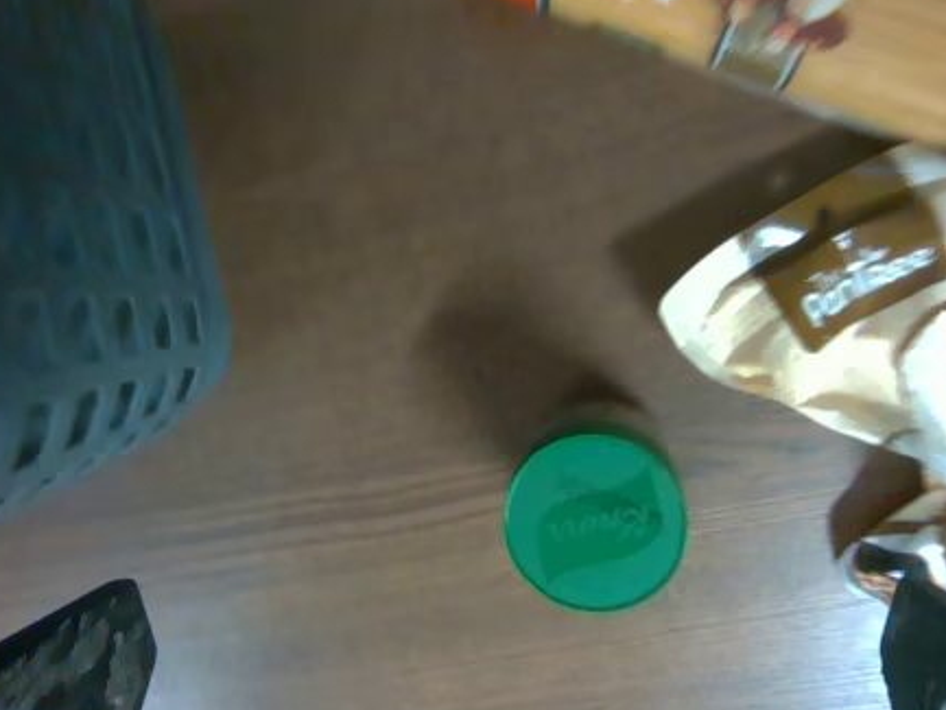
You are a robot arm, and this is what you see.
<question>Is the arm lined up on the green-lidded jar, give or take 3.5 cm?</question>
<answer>No</answer>
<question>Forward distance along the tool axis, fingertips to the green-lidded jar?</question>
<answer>13 cm</answer>
